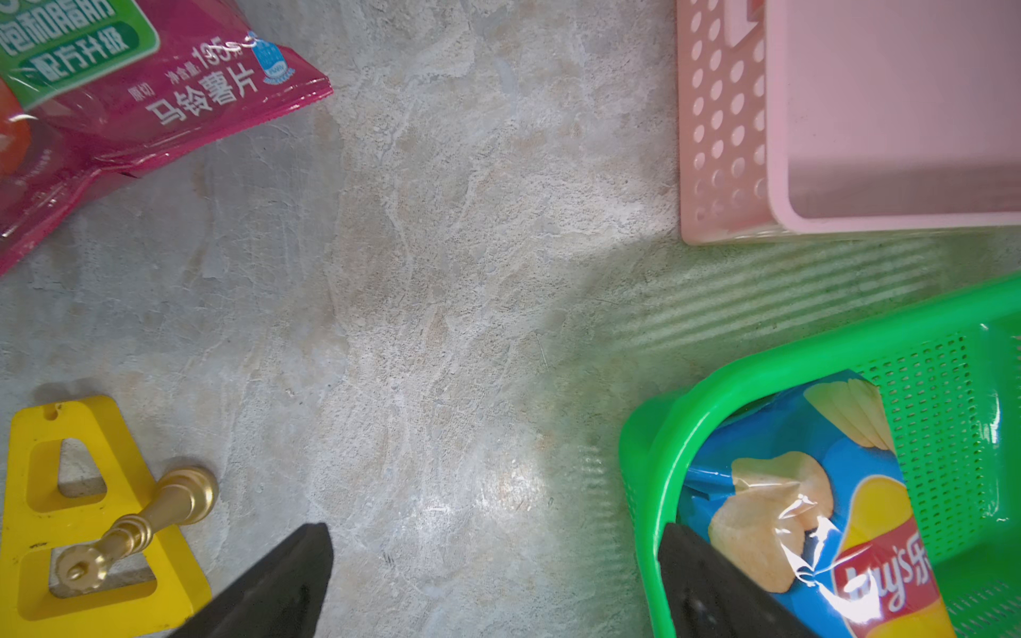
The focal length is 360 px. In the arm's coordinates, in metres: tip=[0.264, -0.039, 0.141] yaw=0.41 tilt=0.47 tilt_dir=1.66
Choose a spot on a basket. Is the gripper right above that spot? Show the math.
Basket: pixel (848, 116)
Spot straight below the gripper: (465, 411)
Error right in the image ≈ 0.264 m
Error up in the image ≈ 0.183 m
Image right, in the arm's axes = (cos(yaw), sin(yaw)) = (cos(0.41), sin(0.41)) = (0.917, 0.399)
Image up, in the arm's axes = (-sin(yaw), cos(yaw)) = (-0.399, 0.917)
Move = error right · image right + error up · image up = 0.264 · (0.917, 0.399) + 0.183 · (-0.399, 0.917) = (0.169, 0.273) m
Goal = tip + move = (0.264, -0.039) + (0.169, 0.273) = (0.433, 0.234) m
Length of the move = √(0.169² + 0.273²) = 0.321 m
Lined up (within 0.02 m)? 0.321 ≥ 0.02, so no
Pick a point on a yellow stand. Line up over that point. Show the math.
Yellow stand: pixel (129, 614)
Spot straight below the gripper: (465, 411)
Error right in the image ≈ -0.181 m
Error up in the image ≈ -0.093 m
Image right, in the arm's axes = (cos(yaw), sin(yaw)) = (cos(0.41), sin(0.41)) = (0.917, 0.399)
Image up, in the arm's axes = (-sin(yaw), cos(yaw)) = (-0.399, 0.917)
Move = error right · image right + error up · image up = -0.181 · (0.917, 0.399) + (-0.093) · (-0.399, 0.917) = (-0.129, -0.158) m
Goal = tip + move = (0.264, -0.039) + (-0.129, -0.158) = (0.135, -0.197) m
Length of the move = √((-0.129)² + (-0.158)²) = 0.204 m
Already lined up (within 0.02 m)? 0.204 ≥ 0.02, so no
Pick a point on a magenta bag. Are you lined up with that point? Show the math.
Magenta bag: pixel (133, 81)
Spot straight below the gripper: (465, 411)
Error right in the image ≈ -0.136 m
Error up in the image ≈ 0.144 m
Image right, in the arm's axes = (cos(yaw), sin(yaw)) = (cos(0.41), sin(0.41)) = (0.917, 0.399)
Image up, in the arm's axes = (-sin(yaw), cos(yaw)) = (-0.399, 0.917)
Move = error right · image right + error up · image up = -0.136 · (0.917, 0.399) + 0.144 · (-0.399, 0.917) = (-0.182, 0.078) m
Goal = tip + move = (0.264, -0.039) + (-0.182, 0.078) = (0.082, 0.039) m
Length of the move = √((-0.182)² + 0.078²) = 0.198 m
Lined up (within 0.02 m)? 0.198 ≥ 0.02, so no
